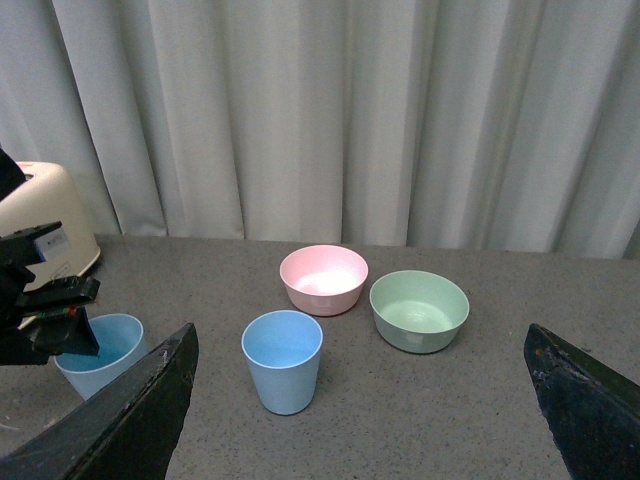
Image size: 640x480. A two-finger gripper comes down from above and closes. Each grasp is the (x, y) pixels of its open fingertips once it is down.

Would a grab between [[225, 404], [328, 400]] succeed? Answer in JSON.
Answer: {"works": false, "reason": "slips"}

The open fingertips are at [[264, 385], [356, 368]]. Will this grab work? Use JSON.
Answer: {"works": false, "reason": "finger_hits_object"}

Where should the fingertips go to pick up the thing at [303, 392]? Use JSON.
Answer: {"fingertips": [[237, 362], [329, 353]]}

